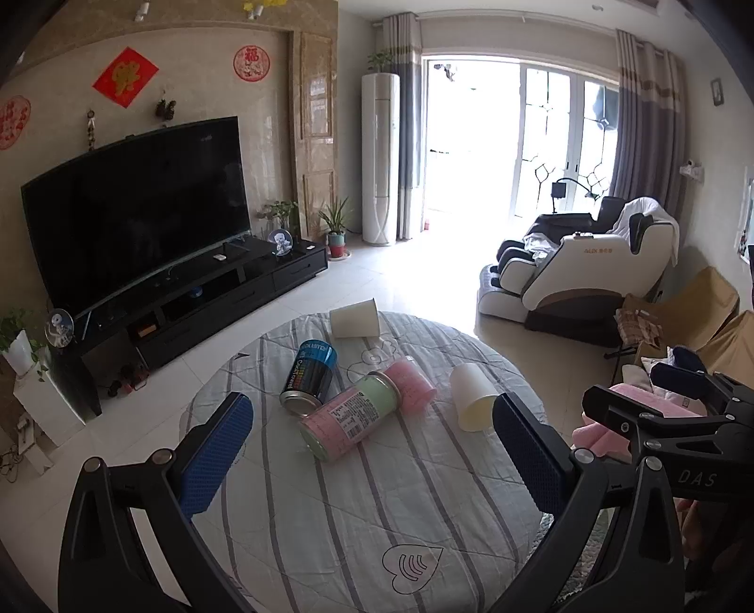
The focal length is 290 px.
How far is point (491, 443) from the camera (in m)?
0.355
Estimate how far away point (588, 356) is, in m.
1.489
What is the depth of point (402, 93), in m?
2.210
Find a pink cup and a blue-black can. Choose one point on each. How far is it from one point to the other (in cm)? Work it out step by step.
Pink cup: at (417, 390), depth ~ 38.8 cm
Blue-black can: at (307, 384), depth ~ 38.5 cm
Difference across the image ~ 15.2 cm
Depth difference = 38.8 - 38.5 = 0.3 cm
Distance = sqrt(difference across the image**2 + depth difference**2) = sqrt(15.2**2 + 0.3**2) = 15.2 cm
